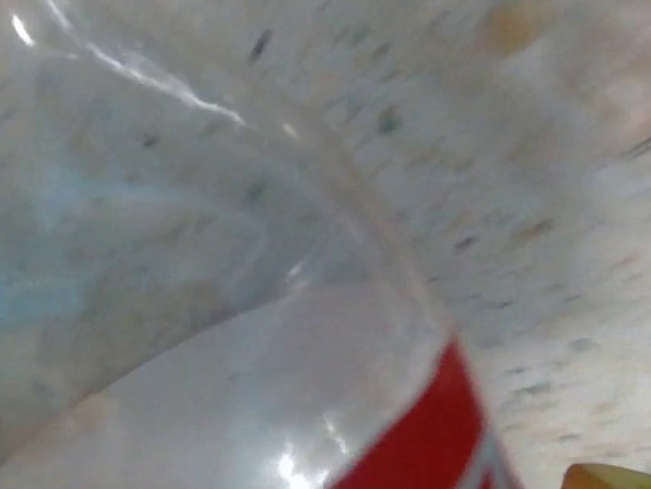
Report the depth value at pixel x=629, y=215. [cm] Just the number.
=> 13.2
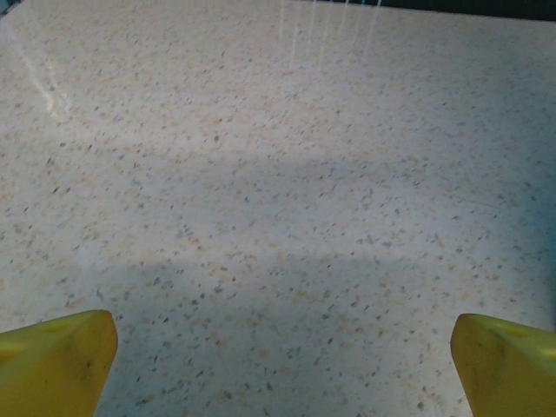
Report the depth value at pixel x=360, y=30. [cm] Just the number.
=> 34.4
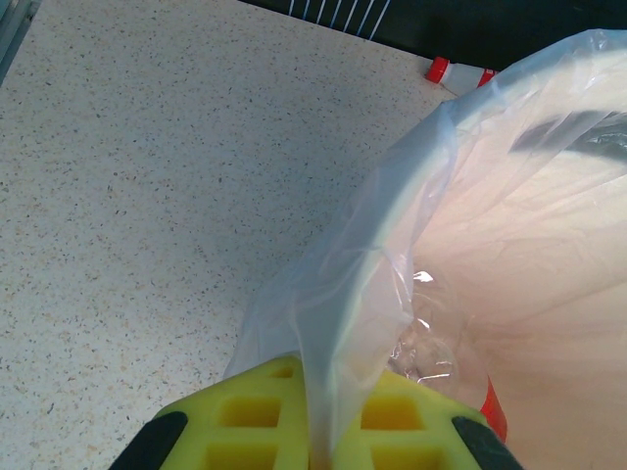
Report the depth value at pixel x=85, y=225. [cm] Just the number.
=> 34.6
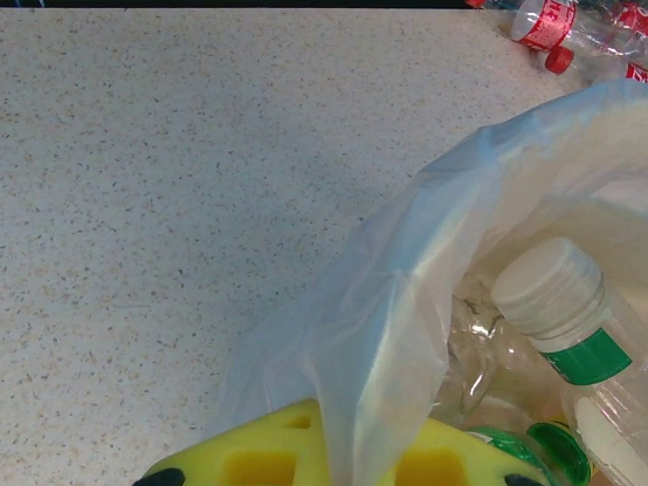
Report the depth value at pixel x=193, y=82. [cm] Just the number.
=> 43.3
